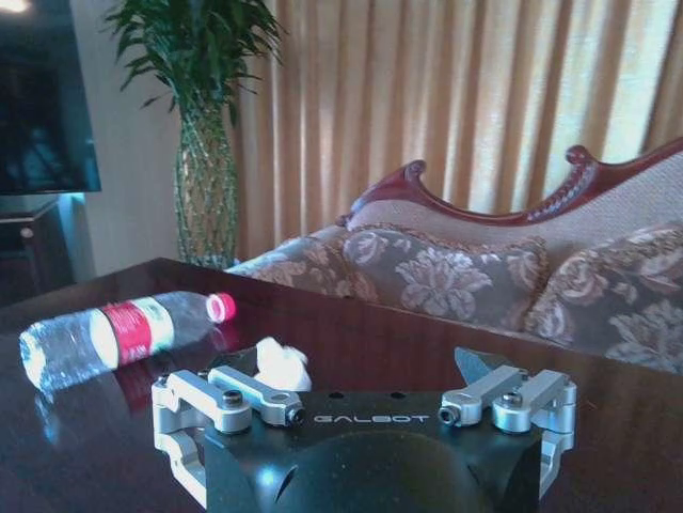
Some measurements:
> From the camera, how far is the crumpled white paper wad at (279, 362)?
35.8 centimeters
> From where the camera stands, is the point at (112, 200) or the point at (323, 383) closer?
the point at (323, 383)
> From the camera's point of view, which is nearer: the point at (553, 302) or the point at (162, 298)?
the point at (162, 298)
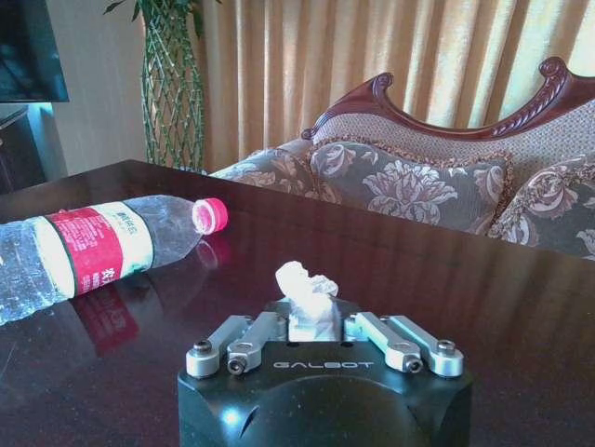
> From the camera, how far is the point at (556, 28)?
155.3 centimeters
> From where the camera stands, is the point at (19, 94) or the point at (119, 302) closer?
the point at (119, 302)
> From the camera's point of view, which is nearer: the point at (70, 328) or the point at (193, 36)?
the point at (70, 328)
